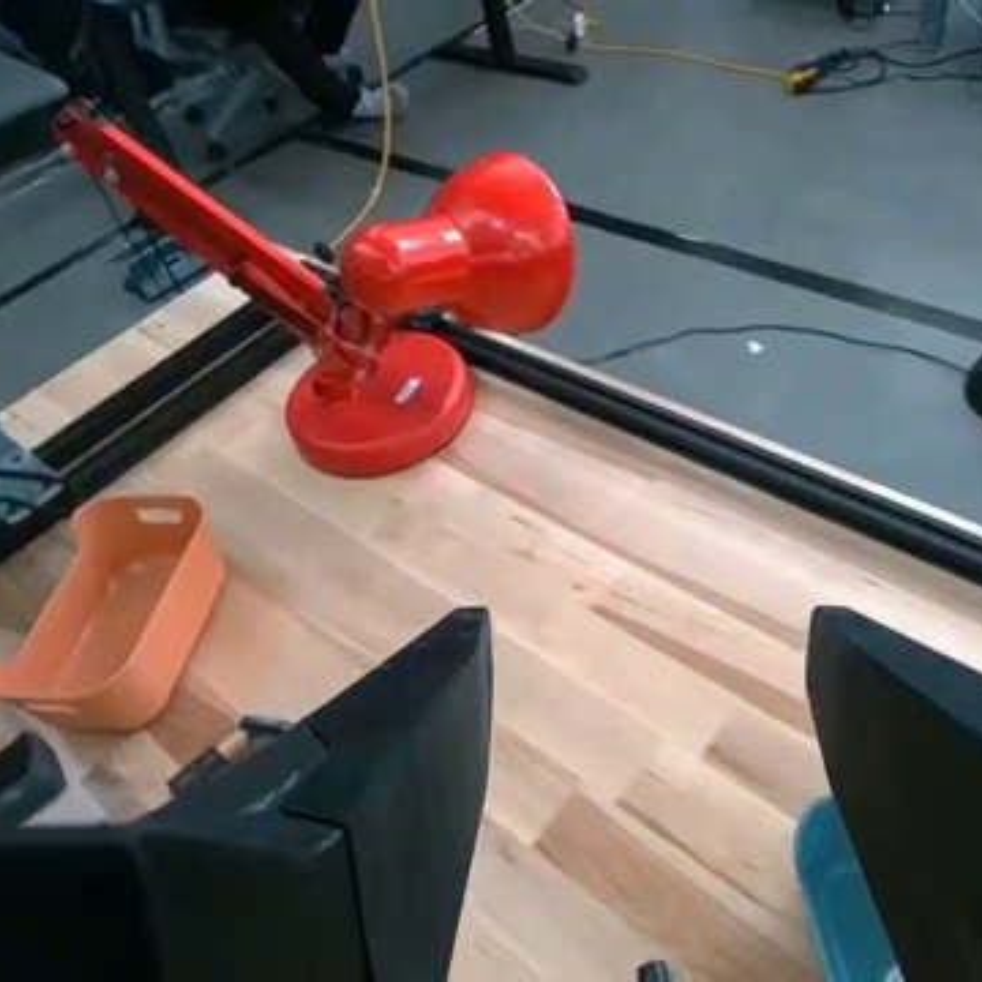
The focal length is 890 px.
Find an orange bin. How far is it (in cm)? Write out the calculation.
Pixel: (105, 699)
Edge pixels: (48, 719), (192, 500)
Size in pixels = sqrt((192 - 48)^2 + (719 - 500)^2) = 262 px
Physical size: about 16.1 cm
Distance from the camera = focal length * physical size / size in pixels = 890 * 16.1 / 262 = 54.7 cm
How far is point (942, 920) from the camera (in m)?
0.076
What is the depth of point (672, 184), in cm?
263.1
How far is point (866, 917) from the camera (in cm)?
41.2
